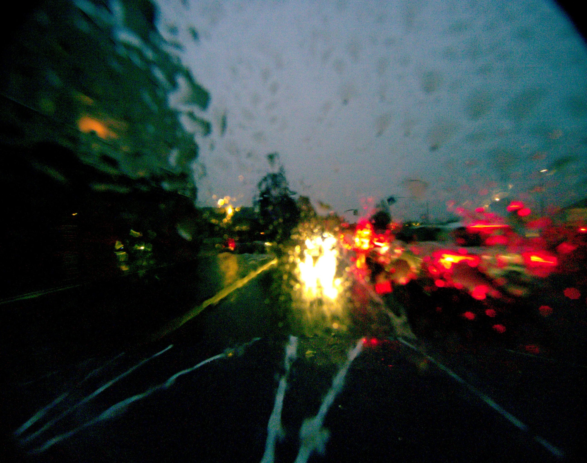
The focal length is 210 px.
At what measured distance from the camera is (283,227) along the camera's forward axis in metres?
31.9

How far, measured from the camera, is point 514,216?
3.66m

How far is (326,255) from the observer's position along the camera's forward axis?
15764 millimetres

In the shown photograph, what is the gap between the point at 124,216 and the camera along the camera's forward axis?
7.29 metres

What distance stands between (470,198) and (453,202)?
3.16 metres

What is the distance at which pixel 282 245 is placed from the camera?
92.3 feet

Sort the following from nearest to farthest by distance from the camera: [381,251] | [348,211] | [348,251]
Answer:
[381,251], [348,251], [348,211]

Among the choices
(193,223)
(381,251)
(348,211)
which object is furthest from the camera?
(348,211)

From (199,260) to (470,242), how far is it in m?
12.2

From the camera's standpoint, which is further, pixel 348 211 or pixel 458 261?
pixel 348 211

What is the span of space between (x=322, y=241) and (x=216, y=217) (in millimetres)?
46795

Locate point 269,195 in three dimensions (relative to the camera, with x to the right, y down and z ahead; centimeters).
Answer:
(-444, -668, 3593)

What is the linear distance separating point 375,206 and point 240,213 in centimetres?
3691

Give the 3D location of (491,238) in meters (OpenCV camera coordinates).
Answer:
(3.52, 0.09, 3.68)

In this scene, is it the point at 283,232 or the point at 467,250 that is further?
the point at 283,232

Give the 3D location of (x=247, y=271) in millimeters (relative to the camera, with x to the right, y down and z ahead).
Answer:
(-1896, 1527, 8362)

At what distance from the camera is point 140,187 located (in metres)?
7.82

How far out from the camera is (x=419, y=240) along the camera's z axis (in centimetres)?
475

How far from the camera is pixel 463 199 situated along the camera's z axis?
158ft

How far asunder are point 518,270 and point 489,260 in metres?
0.46

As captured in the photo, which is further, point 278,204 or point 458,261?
point 278,204

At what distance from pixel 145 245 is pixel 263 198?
68.3 ft

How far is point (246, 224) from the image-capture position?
38913mm
